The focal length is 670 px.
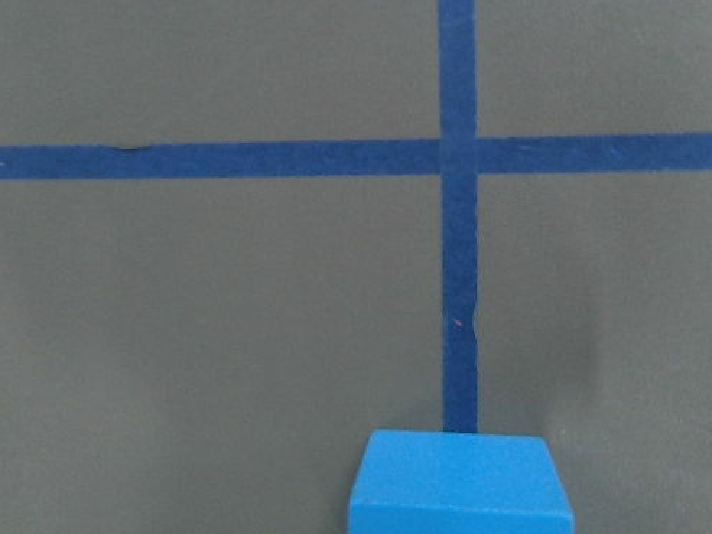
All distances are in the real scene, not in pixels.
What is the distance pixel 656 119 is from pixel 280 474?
14.6 centimetres

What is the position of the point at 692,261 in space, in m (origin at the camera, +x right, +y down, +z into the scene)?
(0.092, -0.001, 0.179)

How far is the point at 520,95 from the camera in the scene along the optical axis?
18.2cm

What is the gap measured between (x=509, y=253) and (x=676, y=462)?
0.075 metres

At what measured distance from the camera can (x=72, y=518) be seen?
20.9 cm

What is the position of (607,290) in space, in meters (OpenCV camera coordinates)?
(0.070, 0.007, 0.182)

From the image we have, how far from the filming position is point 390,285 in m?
0.188

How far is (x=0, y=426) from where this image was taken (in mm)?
211

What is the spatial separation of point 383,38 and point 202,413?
0.120m

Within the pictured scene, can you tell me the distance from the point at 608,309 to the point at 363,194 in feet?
0.247

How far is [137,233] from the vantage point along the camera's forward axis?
0.649 feet

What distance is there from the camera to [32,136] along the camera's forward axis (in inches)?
7.89

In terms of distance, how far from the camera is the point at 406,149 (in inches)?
7.24

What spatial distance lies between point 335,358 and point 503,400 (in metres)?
0.049

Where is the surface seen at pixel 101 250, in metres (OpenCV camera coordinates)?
(-0.075, -0.005, 0.200)

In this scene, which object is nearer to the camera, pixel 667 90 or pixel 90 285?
pixel 667 90

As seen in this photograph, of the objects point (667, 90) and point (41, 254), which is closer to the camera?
point (667, 90)

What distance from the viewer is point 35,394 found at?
20.8 centimetres

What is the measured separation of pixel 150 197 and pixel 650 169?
142mm

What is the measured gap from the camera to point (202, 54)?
0.190 m
